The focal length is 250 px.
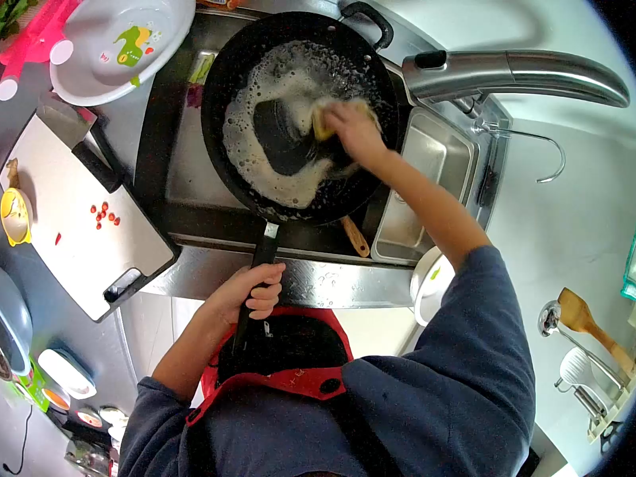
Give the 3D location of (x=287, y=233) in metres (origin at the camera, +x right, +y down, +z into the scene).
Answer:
(-0.047, -0.007, 0.380)

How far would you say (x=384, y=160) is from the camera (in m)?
0.379

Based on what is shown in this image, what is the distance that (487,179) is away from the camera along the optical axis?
1.799ft

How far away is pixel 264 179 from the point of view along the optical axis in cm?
40.1

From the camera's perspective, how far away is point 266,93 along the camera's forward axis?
1.179 feet

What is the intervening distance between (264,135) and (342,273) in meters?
0.307

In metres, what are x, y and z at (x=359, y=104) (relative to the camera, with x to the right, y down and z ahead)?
(0.088, -0.261, 0.426)

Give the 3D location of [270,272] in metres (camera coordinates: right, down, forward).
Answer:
(-0.064, 0.046, 0.327)

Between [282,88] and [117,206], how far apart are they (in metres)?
0.338

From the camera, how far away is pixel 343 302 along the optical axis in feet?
1.710

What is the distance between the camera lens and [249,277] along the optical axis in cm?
31.5

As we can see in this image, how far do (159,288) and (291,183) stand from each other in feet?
1.162

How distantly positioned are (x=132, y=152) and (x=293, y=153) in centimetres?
27.9

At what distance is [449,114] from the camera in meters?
0.477

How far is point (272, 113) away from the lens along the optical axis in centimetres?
38.4

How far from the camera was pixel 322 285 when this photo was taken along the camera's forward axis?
486mm
